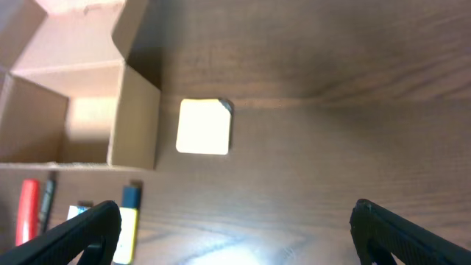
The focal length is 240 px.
**Question:** How far away from the fingertips is the box @ (79,102)?
A. 44.3 centimetres B. 99.9 centimetres C. 66.5 centimetres D. 150.1 centimetres
**Answer:** A

